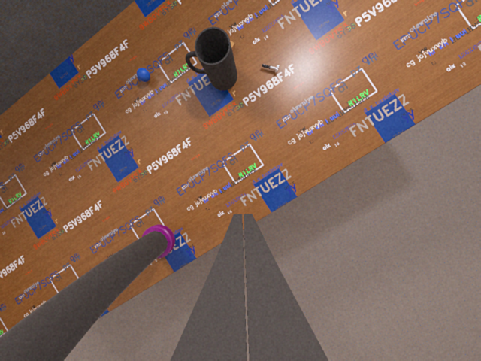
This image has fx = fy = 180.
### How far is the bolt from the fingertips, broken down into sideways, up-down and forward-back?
Head 8.0cm right, 14.0cm up and 40.9cm forward.

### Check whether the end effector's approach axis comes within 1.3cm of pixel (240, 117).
no

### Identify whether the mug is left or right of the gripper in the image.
My answer: left.

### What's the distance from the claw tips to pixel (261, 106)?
Estimated at 39.5cm.

